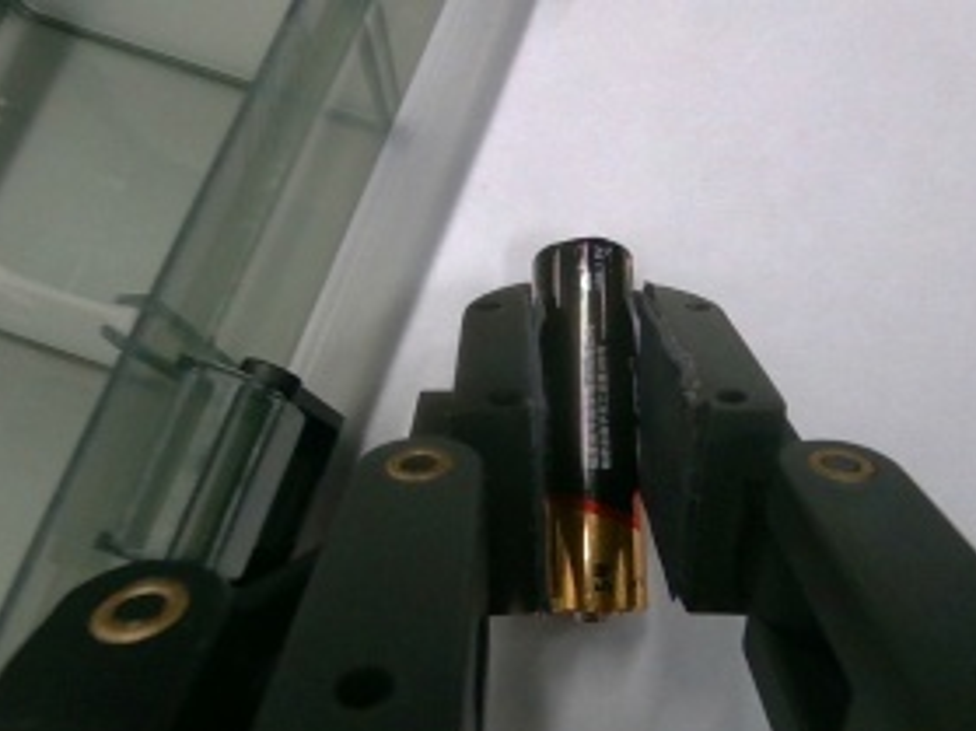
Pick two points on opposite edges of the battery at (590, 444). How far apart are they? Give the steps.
True span ≈ 4.6 cm
Edge pixels: (581, 239), (598, 616)
Span in the image = √((598 - 581)² + (616 - 239)²) = 377 px
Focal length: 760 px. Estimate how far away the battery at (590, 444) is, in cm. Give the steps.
Depth = focal length × true span / span in the image = 760 × 4.6 / 377 = 9.3 cm
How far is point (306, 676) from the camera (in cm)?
5.2
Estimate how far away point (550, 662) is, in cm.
10.4
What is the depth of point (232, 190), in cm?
7.3
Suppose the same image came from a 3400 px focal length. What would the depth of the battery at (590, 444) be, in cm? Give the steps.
Depth = focal length × true span / span in the image = 3400 × 4.6 / 377 = 41.5 cm
